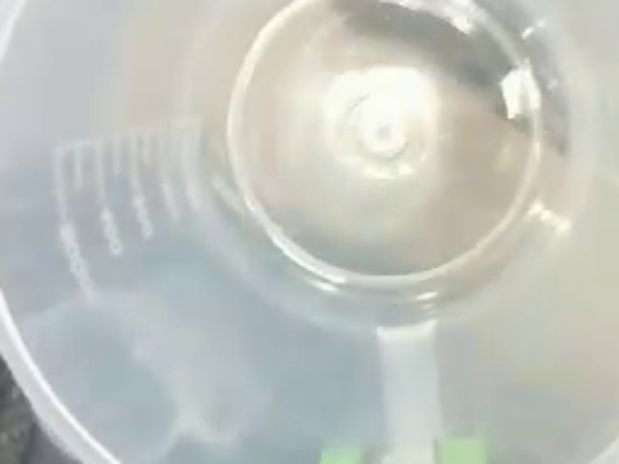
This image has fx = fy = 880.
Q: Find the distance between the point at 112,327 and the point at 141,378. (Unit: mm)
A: 9 mm
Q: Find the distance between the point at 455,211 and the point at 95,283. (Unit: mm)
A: 86 mm
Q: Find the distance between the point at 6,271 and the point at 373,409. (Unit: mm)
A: 69 mm
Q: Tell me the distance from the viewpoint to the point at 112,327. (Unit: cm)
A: 13 cm
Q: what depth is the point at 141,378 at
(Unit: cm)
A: 13 cm
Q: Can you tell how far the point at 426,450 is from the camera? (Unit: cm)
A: 13 cm
